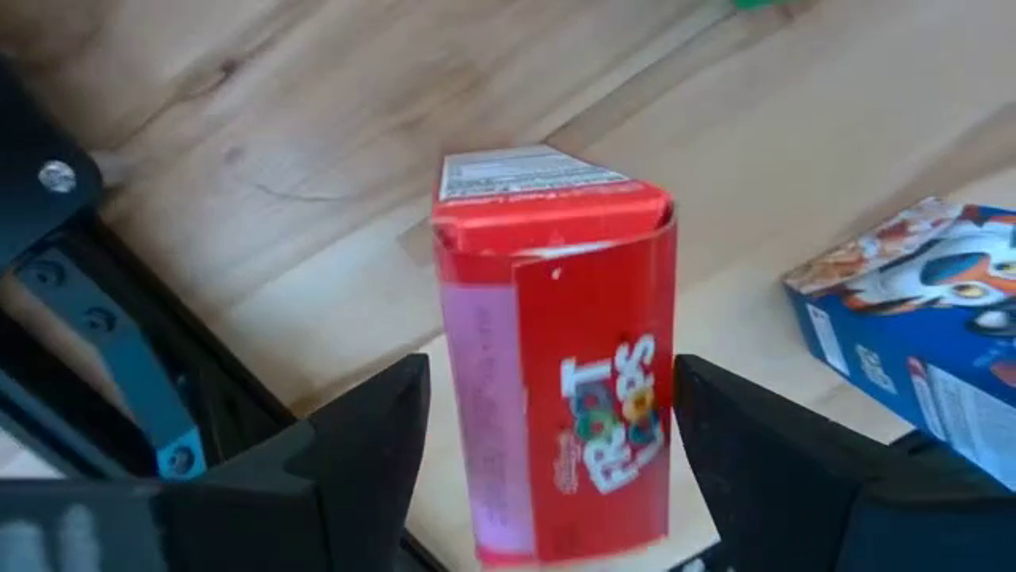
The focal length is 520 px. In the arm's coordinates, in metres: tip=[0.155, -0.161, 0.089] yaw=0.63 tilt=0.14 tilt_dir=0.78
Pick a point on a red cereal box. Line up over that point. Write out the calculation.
Red cereal box: at (556, 366)
Going straight down, the gripper lands at: (559, 380)
Offset right in the image ≈ -0.004 m
Offset up in the image ≈ 0.013 m
Image right, in the arm's axes = (cos(yaw), sin(yaw)) = (cos(0.63), sin(0.63)) = (0.808, 0.589)
Image up, in the arm's axes = (-sin(yaw), cos(yaw)) = (-0.589, 0.808)
Move = offset right × image right + offset up × image up = -0.004 × (0.808, 0.589) + 0.013 × (-0.589, 0.808) = (-0.011, 0.008) m
Goal = tip + move = (0.155, -0.161) + (-0.011, 0.008) = (0.144, -0.153) m
Distance to move = √((-0.011)² + 0.008²) = 0.014 m
Lined up to begin with (within 0.02 m)? 0.014 < 0.02, so yes
